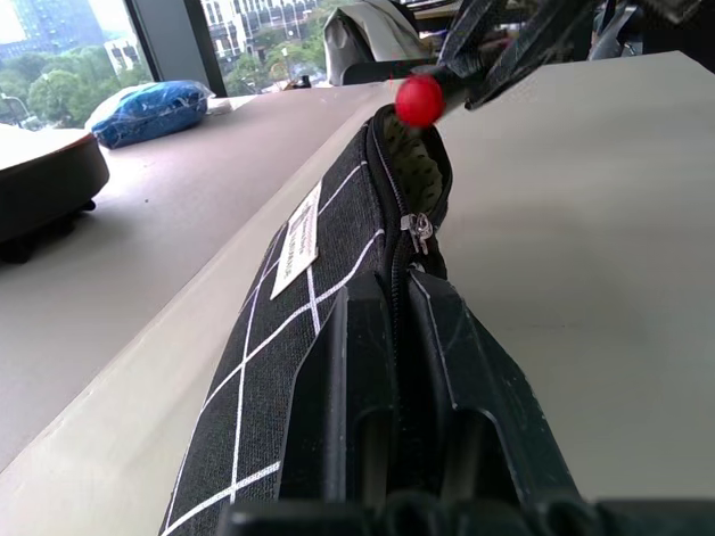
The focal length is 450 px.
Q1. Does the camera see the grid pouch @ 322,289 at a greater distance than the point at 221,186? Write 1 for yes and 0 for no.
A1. 0

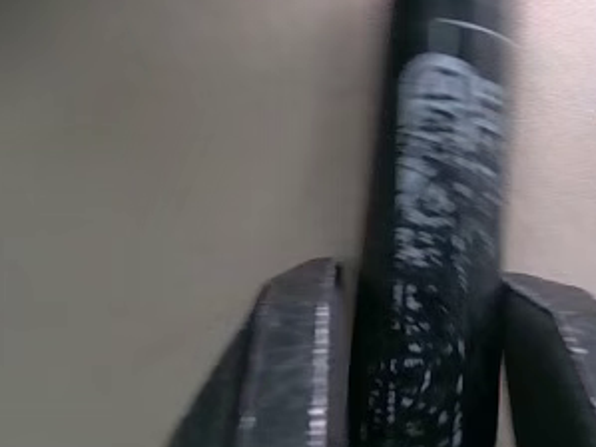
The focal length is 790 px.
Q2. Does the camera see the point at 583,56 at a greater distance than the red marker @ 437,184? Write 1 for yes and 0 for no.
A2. 1

